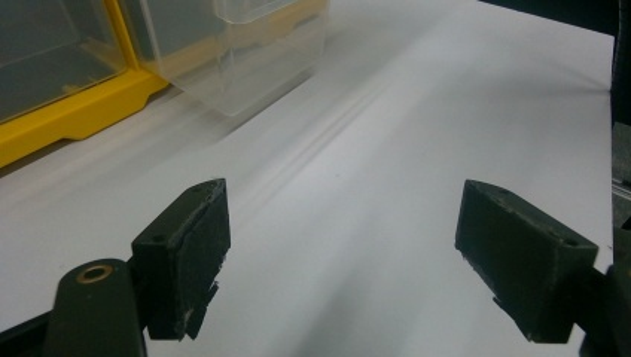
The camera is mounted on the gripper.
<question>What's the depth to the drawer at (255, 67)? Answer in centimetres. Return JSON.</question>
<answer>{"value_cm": 22.6}</answer>
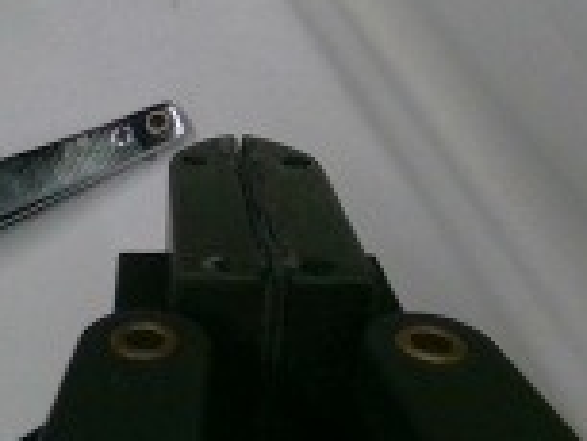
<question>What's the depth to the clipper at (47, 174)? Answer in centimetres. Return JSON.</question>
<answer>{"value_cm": 16.6}</answer>
